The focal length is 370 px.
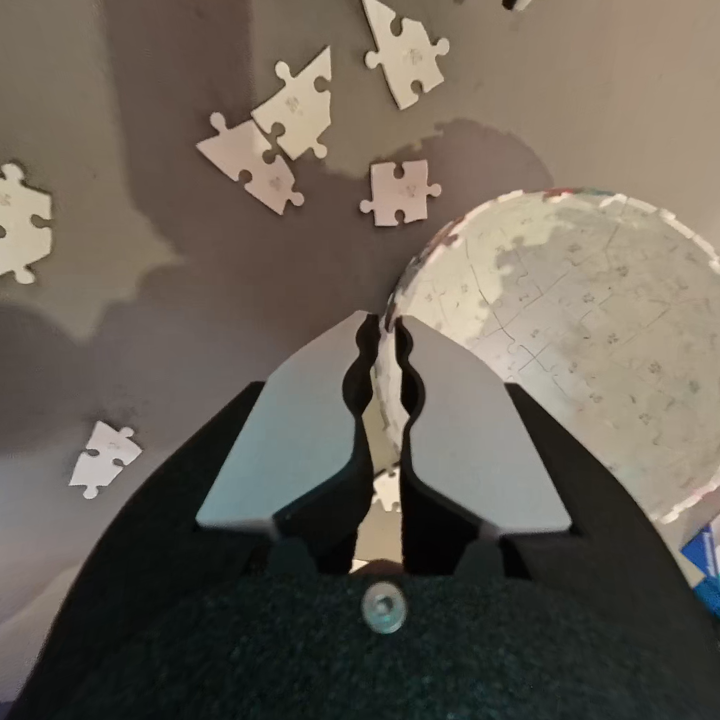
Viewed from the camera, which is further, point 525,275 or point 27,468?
point 27,468

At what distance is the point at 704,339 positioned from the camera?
124mm

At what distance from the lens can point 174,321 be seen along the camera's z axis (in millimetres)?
185

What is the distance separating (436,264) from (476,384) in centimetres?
7.0

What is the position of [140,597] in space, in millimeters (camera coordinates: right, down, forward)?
(-31, 33, 57)

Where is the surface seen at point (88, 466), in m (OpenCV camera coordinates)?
(-0.137, 0.054, 0.205)

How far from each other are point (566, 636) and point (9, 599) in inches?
12.06

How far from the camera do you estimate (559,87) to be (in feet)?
0.551

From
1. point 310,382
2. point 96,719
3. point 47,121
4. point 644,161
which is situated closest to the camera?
point 96,719

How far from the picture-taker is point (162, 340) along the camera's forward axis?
18.8 centimetres

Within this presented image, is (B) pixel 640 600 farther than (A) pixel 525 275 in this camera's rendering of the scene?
No

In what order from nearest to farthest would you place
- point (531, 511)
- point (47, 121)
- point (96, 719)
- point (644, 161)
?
1. point (96, 719)
2. point (531, 511)
3. point (47, 121)
4. point (644, 161)

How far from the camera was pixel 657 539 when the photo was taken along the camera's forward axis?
5.8 cm

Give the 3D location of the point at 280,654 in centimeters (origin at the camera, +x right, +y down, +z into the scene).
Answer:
(-0.9, 3.5, 4.7)

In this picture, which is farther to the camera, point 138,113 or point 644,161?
point 644,161

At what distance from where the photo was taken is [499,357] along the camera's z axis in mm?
195

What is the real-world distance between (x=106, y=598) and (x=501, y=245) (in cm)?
16.3

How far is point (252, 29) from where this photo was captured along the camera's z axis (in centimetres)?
14.5

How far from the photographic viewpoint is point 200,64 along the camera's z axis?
0.147m

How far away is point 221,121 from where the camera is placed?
0.153 metres

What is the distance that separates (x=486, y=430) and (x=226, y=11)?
0.586ft

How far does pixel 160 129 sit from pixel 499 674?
19.6 cm

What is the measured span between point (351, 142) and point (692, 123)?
0.186 metres
